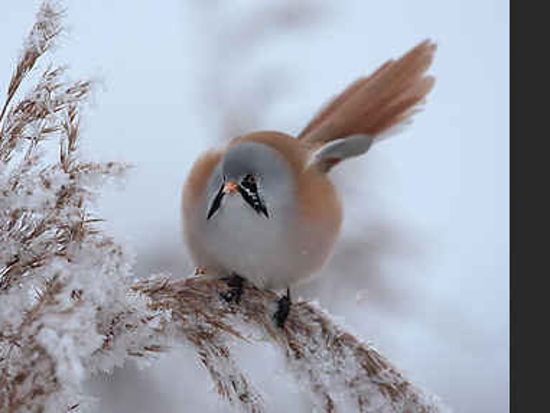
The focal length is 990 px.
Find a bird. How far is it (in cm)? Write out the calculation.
Pixel: (293, 184)
Endpoints: (201, 270), (435, 45)
Span in pixels = √((435 − 201)² + (270 − 45)²) = 325 px
True span ≈ 11.5 cm
Distance from the camera = focal length × true span ÷ span in pixels = 990 × 11.5 ÷ 325 = 35.0 cm
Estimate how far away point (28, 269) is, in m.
0.292
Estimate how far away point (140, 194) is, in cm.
49.3
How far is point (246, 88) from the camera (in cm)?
48.7
